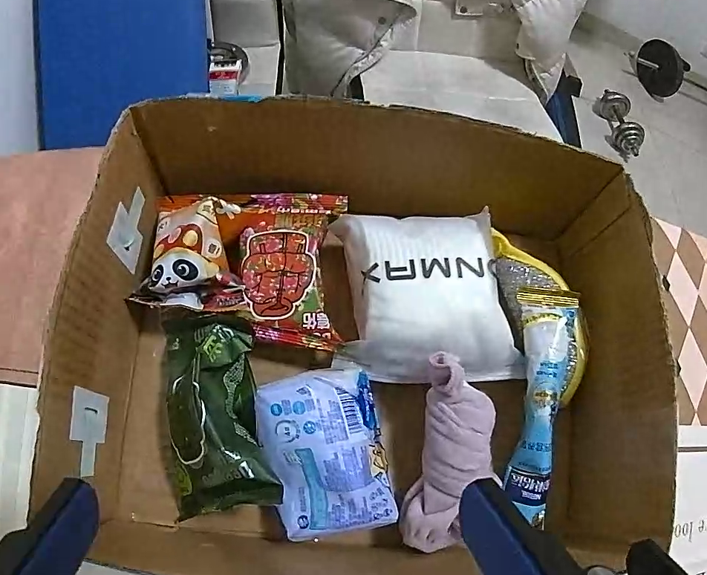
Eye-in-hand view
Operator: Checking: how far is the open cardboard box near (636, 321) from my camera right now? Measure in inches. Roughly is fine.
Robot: Around 10 in.
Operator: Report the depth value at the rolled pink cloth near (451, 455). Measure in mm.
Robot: Roughly 243 mm.
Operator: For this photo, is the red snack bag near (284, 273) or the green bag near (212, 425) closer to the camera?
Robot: the green bag
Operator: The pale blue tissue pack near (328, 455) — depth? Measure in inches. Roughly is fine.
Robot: Roughly 9 in.
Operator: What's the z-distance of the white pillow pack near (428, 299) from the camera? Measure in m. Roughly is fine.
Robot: Depth: 0.26 m.
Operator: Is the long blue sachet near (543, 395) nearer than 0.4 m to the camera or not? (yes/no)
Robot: Yes
